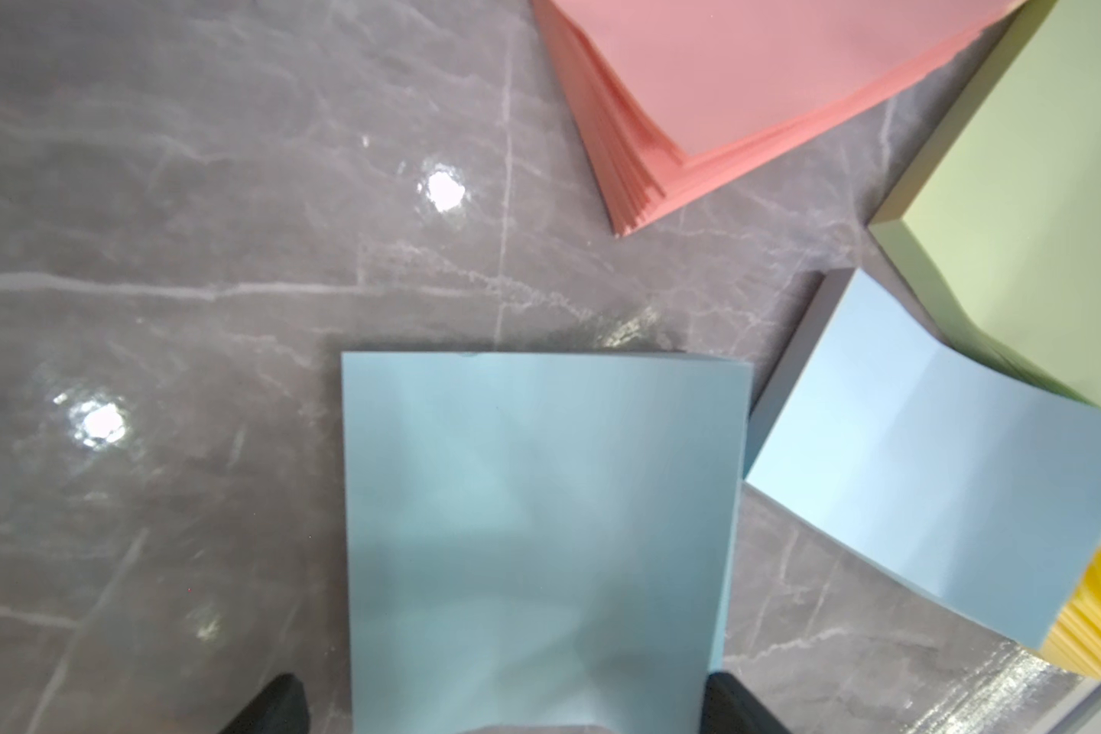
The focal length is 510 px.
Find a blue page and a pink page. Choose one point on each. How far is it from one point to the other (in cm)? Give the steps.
Blue page: at (546, 478), depth ≈ 10.2 cm
Pink page: at (734, 44), depth ≈ 9.0 cm
Difference in the image plane ≈ 8.0 cm
Depth difference = 10.2 − 9.0 = 1.2 cm
Distance = √(difference in the image plane² + depth difference²) = √(8.0² + 1.2²) = 8.1 cm
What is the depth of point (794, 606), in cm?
13.8
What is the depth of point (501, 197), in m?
0.103
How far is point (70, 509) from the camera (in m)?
0.093
